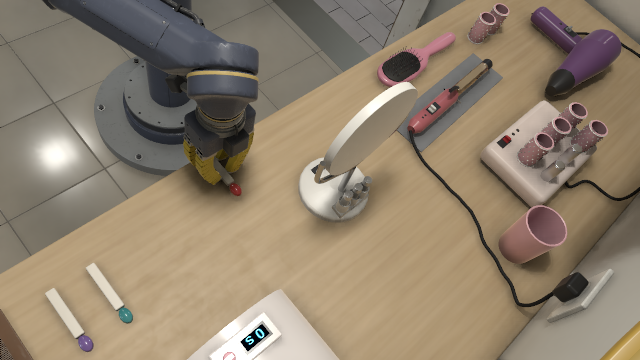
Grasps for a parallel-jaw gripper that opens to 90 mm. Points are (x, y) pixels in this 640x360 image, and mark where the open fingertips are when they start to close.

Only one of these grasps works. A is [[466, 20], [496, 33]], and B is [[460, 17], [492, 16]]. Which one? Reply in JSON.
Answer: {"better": "A", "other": "slips"}

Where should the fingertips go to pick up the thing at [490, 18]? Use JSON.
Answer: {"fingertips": [[469, 21], [492, 34]]}

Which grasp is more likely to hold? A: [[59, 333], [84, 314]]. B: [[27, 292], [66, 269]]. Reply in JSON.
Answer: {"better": "A", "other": "misses"}

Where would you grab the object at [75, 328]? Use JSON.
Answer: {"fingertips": [[54, 332], [83, 306]]}

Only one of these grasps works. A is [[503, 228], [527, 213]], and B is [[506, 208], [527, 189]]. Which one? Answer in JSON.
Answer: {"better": "A", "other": "misses"}

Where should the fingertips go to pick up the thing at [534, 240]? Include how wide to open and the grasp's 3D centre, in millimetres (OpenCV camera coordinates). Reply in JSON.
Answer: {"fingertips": [[513, 215], [537, 259]], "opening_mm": 79, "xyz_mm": [335, 93, 836]}

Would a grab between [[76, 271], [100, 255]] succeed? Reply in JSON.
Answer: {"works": false, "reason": "slips"}

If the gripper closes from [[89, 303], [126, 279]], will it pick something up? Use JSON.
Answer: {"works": true}

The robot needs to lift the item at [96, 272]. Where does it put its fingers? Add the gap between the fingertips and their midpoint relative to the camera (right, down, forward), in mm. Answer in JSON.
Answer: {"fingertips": [[97, 301], [121, 285]], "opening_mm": 38, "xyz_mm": [-300, 162, 730]}

